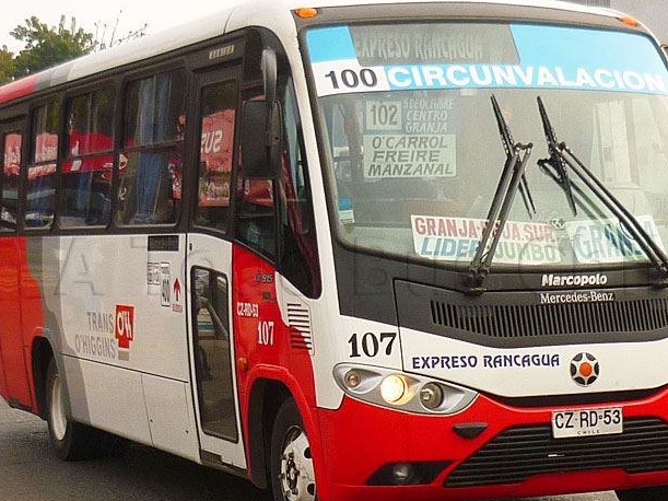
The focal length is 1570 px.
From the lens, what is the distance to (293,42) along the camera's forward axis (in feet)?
24.2

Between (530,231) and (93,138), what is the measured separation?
4238 millimetres

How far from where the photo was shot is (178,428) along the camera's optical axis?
8.75m

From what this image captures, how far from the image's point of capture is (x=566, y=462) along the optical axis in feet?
22.6

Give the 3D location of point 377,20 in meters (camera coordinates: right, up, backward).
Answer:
(0.21, 1.09, -7.43)

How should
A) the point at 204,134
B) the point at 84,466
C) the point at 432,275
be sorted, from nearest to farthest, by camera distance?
the point at 432,275 < the point at 204,134 < the point at 84,466

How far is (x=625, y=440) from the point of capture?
274 inches

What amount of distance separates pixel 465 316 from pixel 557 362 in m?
0.46

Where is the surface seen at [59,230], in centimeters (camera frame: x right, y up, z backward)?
(-191, 14, -1094)

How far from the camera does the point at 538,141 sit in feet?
23.9

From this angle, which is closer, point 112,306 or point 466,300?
point 466,300

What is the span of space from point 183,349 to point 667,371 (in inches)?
110

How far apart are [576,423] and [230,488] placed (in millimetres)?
3318

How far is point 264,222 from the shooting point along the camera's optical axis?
753cm

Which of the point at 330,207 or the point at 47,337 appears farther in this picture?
the point at 47,337

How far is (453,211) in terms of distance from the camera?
7021 millimetres

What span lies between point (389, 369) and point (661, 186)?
1720mm

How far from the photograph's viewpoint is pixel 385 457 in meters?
6.71

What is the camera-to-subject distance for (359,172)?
23.2 ft

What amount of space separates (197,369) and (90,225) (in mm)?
2230

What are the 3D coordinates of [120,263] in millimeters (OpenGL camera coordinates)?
(-1305, -77, -9622)

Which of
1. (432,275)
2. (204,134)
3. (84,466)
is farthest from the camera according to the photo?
(84,466)

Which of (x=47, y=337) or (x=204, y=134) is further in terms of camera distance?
(x=47, y=337)
